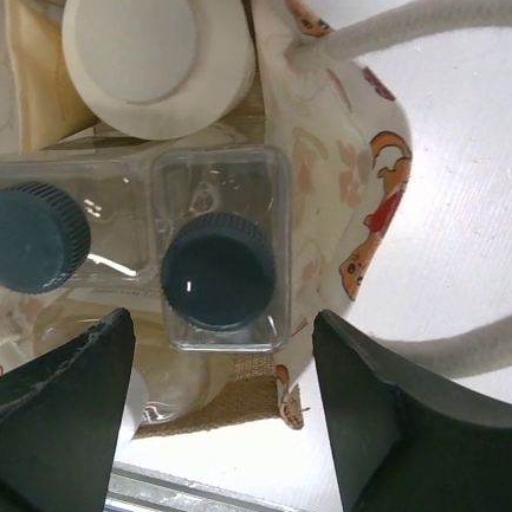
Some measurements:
- left or right of the gripper, the dark cap at column 30, row 229? Tell me briefly.
- Going by the photo, left.
- Sideways move to line up with the bag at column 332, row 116, please. Tell me briefly.
- That's 1.7 inches right.
- Would the gripper still be short of the white cap at column 159, row 51 after advancing 5.1 inches in the direction it points? True or false?
- false
